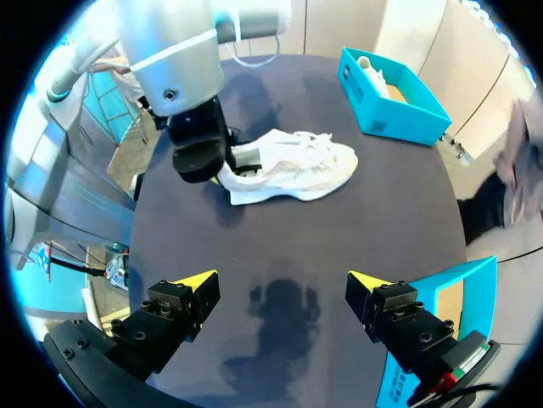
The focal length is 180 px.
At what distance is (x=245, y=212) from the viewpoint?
37.2 cm

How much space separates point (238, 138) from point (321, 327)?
0.488 m

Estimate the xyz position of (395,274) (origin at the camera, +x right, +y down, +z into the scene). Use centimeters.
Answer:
(24.8, 14.5, 31.9)

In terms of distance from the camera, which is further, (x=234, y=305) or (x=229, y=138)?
(x=234, y=305)

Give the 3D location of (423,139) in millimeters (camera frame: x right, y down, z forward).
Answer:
(461, -227, 419)

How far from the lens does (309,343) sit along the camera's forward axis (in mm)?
279

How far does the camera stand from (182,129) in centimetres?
18.1

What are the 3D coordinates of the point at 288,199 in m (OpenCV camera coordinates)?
(0.012, -0.021, 0.380)

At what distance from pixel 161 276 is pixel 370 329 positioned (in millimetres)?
422

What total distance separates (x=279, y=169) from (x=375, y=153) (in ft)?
0.957

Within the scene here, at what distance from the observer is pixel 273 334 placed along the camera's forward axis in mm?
288

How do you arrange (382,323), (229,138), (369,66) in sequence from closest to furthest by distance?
(382,323)
(229,138)
(369,66)

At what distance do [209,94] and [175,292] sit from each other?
0.611 feet

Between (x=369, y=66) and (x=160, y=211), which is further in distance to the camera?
(x=369, y=66)

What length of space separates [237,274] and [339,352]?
272 mm

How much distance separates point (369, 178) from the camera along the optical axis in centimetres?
39.6

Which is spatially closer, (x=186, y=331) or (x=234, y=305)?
(x=186, y=331)

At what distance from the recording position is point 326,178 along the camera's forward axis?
335mm

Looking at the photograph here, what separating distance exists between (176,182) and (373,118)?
1.780 feet

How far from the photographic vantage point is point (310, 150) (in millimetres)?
311

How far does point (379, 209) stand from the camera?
370 millimetres

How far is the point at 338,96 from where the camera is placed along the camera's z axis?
50.5 centimetres

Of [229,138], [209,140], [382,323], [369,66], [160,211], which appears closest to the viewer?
[382,323]
